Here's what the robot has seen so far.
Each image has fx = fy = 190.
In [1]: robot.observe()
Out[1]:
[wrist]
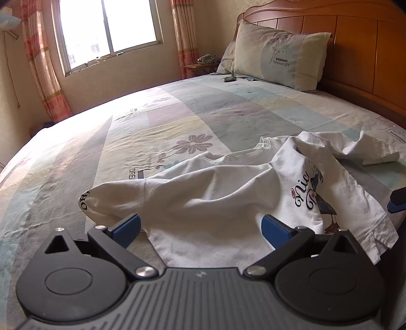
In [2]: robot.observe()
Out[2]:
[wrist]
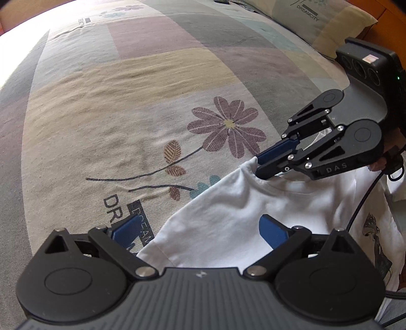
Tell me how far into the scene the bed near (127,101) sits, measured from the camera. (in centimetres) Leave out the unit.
22.4
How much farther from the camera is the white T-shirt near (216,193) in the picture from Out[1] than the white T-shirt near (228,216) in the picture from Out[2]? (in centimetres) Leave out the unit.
13.8
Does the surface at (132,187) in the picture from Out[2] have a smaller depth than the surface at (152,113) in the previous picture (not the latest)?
Yes
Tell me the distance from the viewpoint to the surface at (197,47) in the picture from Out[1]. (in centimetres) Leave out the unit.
210.1
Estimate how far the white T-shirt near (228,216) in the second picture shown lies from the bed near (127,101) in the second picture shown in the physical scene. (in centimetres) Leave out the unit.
18.9
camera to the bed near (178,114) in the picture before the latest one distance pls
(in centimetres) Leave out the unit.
69.1
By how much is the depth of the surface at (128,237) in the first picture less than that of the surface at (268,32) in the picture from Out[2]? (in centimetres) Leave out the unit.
37.3
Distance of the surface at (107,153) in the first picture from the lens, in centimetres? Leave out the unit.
52.1
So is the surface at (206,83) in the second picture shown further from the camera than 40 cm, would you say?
No
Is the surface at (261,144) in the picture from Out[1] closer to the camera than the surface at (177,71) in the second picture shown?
No
